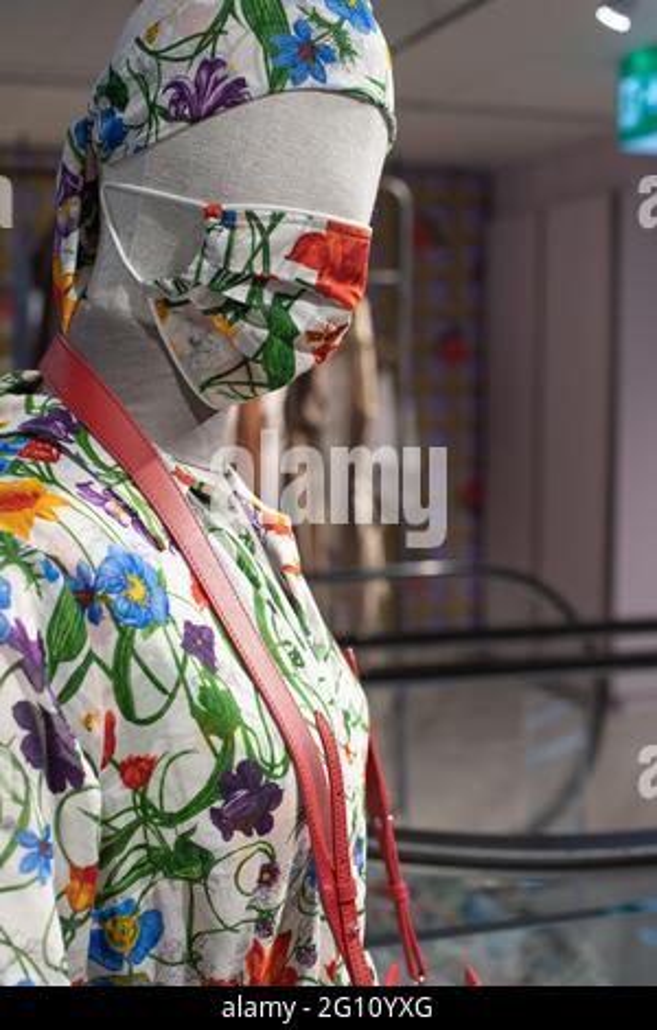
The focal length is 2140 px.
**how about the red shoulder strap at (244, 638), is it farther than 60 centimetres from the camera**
yes

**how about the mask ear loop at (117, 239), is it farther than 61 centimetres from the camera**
yes

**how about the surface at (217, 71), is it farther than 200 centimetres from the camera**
no

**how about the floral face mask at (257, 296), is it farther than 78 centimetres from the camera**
yes

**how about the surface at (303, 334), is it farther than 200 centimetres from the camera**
no

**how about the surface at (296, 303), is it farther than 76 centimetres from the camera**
yes

